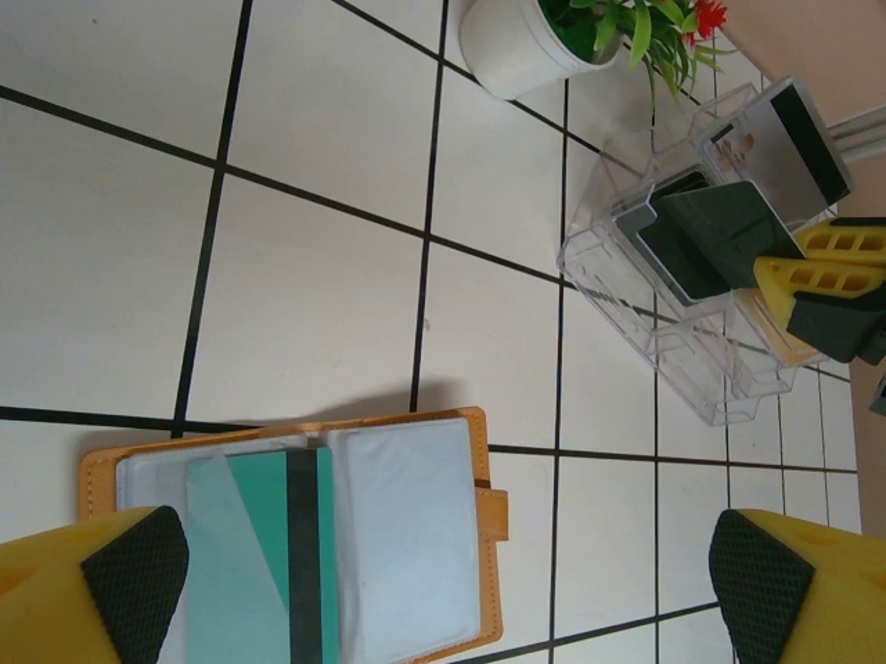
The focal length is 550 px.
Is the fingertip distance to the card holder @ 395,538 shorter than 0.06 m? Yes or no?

no

